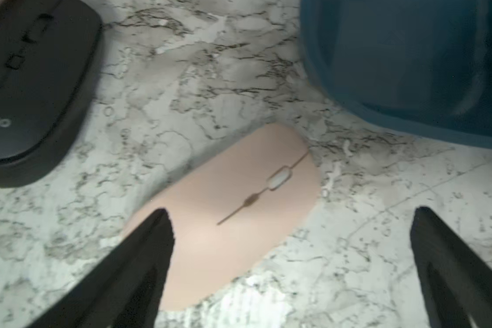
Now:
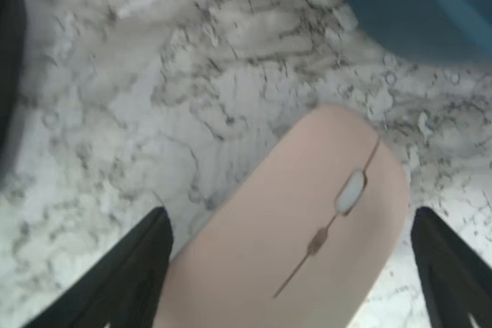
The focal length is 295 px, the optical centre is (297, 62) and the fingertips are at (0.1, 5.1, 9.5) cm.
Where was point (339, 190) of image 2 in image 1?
[270, 175]
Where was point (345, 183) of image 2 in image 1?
[275, 172]
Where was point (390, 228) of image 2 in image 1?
[305, 209]
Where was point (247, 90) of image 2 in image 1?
[230, 109]
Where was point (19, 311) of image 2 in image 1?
[74, 225]
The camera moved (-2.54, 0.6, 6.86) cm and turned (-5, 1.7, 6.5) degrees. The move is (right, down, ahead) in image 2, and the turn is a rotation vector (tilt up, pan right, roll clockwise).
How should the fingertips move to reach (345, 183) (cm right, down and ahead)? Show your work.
Match in image 1: (275, 172)
Lens distortion: small
With the camera's turn undone = (275, 172) rotated by (5, -1.7, -6.5) degrees = (278, 146)
Disparity in x = 278 - 345 = -67 px
Pixels from centre = 278 - 297 = -19 px
Depth = (focal length * move right - pixels from centre * move ahead) / disparity = (295 * (-2.54) - (-19) * 6.86) / (-67) = (-749.3 - (-130.34)) / (-67) = -618.96 / (-67) = 9.2 cm
Right of the camera: about 1.5 cm
Down from the camera: about 3.5 cm
Offset = (right, down, depth) - fingertips = (1.5, 3.5, 9.2) - (0.1, 5.1, 9.5) = (1.4, -1.6, -0.3) cm
Between the fingers? maybe
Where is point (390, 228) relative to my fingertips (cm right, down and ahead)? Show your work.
Match in image 1: (305, 209)
Lens distortion: small
With the camera's turn undone = (305, 209) rotated by (5, -1.7, -6.5) degrees = (311, 177)
Disparity in x = 311 - 390 = -79 px
Pixels from centre = 311 - 297 = 14 px
Depth = (focal length * move right - pixels from centre * move ahead) / disparity = (295 * (-2.54) - 14 * 6.86) / (-79) = (-749.3 - 96.04) / (-79) = -845.34 / (-79) = 10.7 cm
Right of the camera: about 3.4 cm
Down from the camera: about 5.6 cm
Offset = (right, down, depth) - fingertips = (3.4, 5.6, 10.7) - (0.1, 5.1, 9.5) = (3.3, 0.5, 1.2) cm
Between the fingers? maybe
